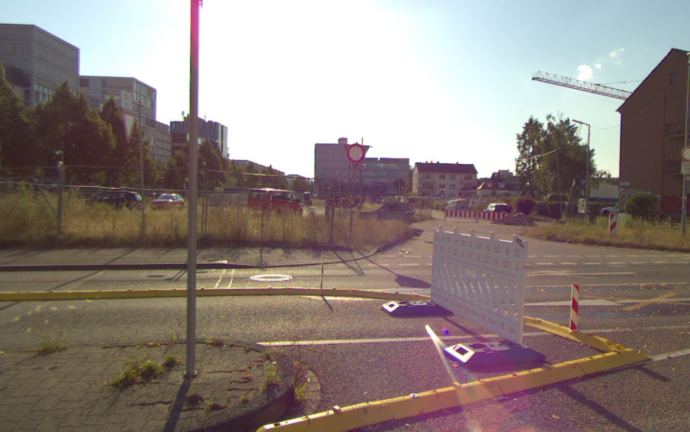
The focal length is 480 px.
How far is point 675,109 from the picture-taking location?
114ft

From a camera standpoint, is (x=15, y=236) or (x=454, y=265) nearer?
(x=454, y=265)

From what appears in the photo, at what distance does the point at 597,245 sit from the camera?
16957 mm

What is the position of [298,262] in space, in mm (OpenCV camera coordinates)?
(-1031, 1000, 10983)

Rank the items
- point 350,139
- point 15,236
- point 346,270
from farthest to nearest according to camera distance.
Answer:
point 350,139
point 15,236
point 346,270

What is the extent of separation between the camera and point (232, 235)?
13.5 meters

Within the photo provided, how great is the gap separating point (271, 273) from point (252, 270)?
0.67 m

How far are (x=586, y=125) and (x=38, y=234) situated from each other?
33.6 metres

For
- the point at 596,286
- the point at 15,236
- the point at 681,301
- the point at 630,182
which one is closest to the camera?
the point at 681,301

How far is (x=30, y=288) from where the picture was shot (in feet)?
23.1

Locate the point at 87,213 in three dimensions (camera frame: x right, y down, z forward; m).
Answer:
(-7.94, -0.07, 15.56)

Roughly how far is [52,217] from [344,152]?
309 inches

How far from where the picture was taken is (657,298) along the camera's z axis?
7.10 m

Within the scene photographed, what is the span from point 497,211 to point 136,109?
105 feet

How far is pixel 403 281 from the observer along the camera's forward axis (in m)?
8.41

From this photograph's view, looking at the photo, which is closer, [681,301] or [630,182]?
[681,301]

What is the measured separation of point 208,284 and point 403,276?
11.6 feet

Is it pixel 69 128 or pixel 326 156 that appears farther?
pixel 69 128

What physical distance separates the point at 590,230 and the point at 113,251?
1757cm

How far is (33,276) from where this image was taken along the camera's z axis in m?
8.54

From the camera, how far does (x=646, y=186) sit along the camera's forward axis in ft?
121

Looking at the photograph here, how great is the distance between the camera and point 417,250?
13888 mm

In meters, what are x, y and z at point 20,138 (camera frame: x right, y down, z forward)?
(-29.09, -6.71, 45.41)
